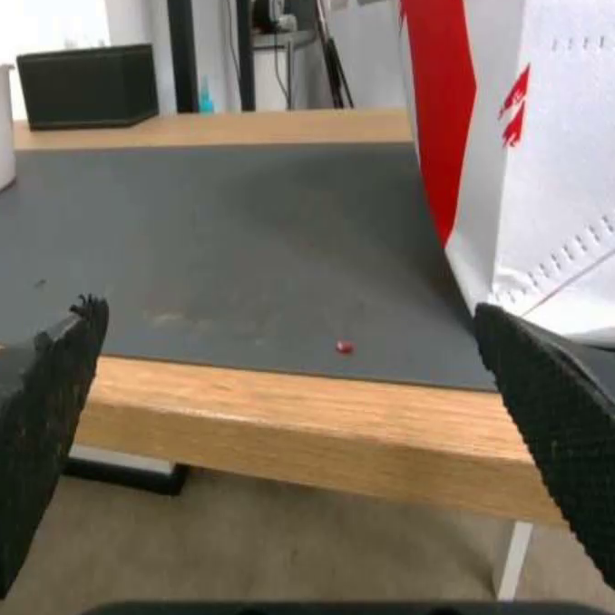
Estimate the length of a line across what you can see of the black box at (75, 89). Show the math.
Actual size: about 22.8 cm
Edge pixels: (24, 94), (155, 83)
Apparent size = sqrt((155 - 24)^2 + (94 - 83)^2) = 131 px
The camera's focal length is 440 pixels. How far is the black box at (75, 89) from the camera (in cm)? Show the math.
Depth = focal length * actual size / apparent size = 440 * 22.8 / 131 = 76.6 cm
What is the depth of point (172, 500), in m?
1.232
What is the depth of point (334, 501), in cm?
118.3
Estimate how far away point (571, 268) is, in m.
0.208
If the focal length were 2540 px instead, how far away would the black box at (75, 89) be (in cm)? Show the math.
Depth = focal length * actual size / apparent size = 2540 * 22.8 / 131 = 442.1 cm
